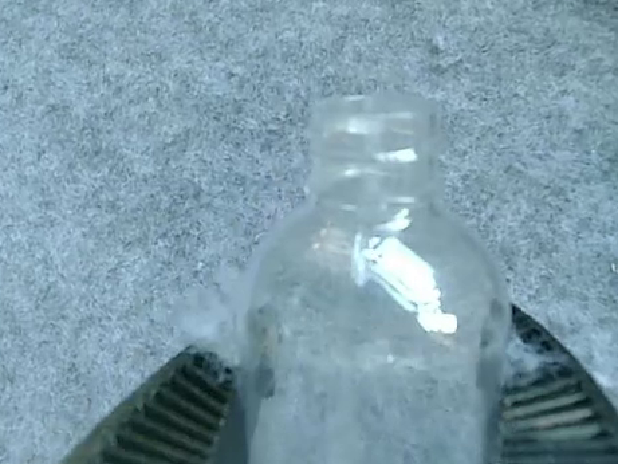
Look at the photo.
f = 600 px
Q1. Camera distance of the spot at pixel (445, 179)? Reply in plain English.
A1. The distance between the lens and the spot at pixel (445, 179) is 0.196 meters.

Q2. For this image, determine the depth of the spot at pixel (299, 0). Reply in plain English.
A2. The camera is separated from the spot at pixel (299, 0) by 0.230 meters.

Q3. I'm wondering how far the spot at pixel (445, 179) is from the spot at pixel (158, 358). Reply in plain English.
A3. The spot at pixel (158, 358) and the spot at pixel (445, 179) are 0.114 meters apart.

